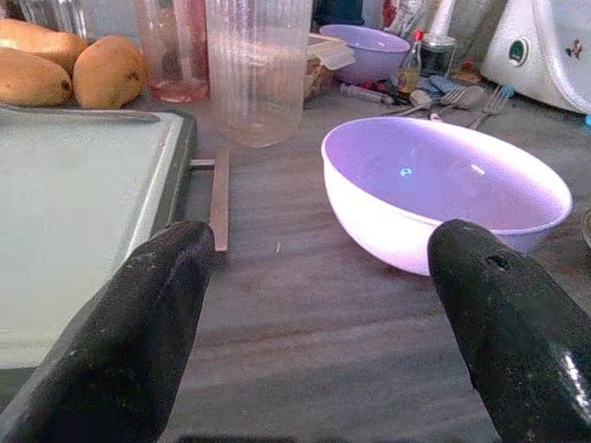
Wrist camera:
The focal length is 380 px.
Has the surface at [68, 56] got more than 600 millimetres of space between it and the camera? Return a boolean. false
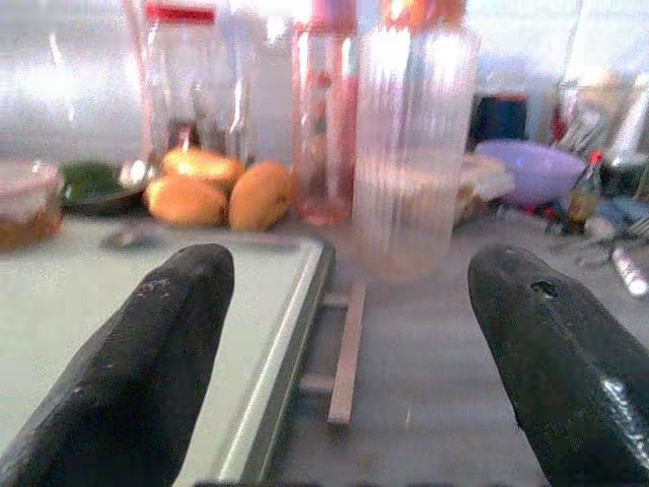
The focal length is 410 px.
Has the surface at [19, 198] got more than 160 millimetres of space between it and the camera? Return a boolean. true
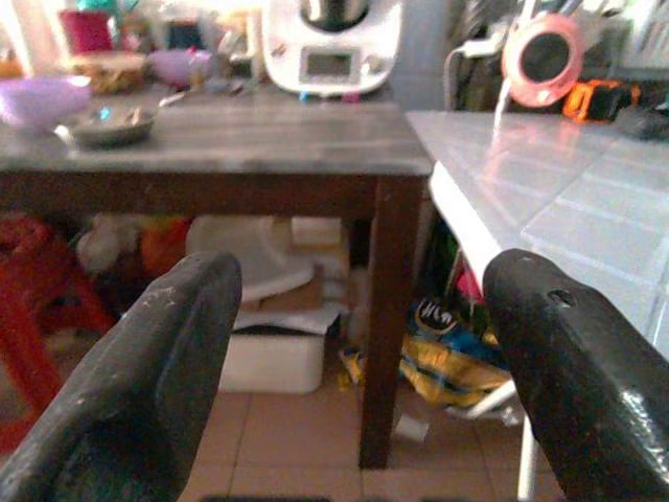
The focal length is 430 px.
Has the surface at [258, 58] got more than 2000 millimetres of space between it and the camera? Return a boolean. false
